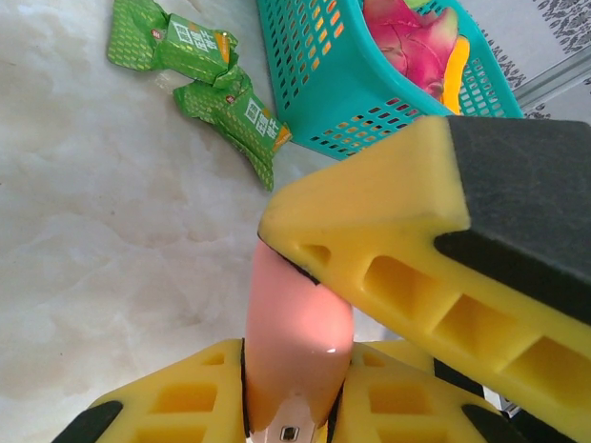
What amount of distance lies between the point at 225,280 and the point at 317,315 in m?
0.146

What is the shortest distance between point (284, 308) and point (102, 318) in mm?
122

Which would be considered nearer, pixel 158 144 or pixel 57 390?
pixel 57 390

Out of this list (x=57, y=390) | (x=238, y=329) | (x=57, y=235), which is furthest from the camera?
(x=238, y=329)

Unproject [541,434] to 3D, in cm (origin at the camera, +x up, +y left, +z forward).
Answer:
(-5.6, -6.5, 9.8)

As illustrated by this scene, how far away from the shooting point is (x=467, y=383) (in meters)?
0.120

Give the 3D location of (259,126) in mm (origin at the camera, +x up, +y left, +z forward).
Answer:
(62, 23, 246)

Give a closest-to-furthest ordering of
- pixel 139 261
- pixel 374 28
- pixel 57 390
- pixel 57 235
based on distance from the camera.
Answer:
pixel 57 390, pixel 57 235, pixel 139 261, pixel 374 28

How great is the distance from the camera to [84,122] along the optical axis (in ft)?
0.609

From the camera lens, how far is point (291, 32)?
279 millimetres

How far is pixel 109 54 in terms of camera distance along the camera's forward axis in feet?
0.683

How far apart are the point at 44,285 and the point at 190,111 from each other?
0.131 metres

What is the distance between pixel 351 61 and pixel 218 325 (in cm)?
16.2

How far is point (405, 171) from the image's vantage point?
0.061 meters

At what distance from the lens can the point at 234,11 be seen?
1.046ft

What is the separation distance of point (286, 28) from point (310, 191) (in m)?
0.257

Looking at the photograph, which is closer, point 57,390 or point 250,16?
point 57,390

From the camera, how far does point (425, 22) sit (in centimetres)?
32.0

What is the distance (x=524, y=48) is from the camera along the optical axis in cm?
60.5

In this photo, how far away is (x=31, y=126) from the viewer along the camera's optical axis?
16.8cm

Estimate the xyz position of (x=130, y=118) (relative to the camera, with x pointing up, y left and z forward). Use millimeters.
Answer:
(57, 91, 205)

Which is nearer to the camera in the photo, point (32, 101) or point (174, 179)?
point (32, 101)
